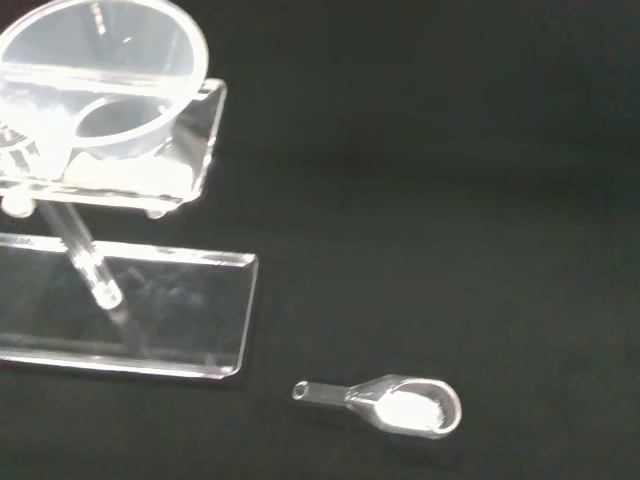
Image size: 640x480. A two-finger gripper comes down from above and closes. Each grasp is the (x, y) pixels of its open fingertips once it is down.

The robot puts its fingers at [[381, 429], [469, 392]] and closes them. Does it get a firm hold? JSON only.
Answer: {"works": false, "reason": "slips"}

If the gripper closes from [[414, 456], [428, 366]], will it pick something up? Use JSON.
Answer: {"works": true}

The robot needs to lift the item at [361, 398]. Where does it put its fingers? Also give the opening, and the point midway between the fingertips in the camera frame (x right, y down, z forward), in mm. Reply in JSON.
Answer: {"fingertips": [[389, 447], [410, 355]], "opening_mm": 64, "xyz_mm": [51, 104, 401]}

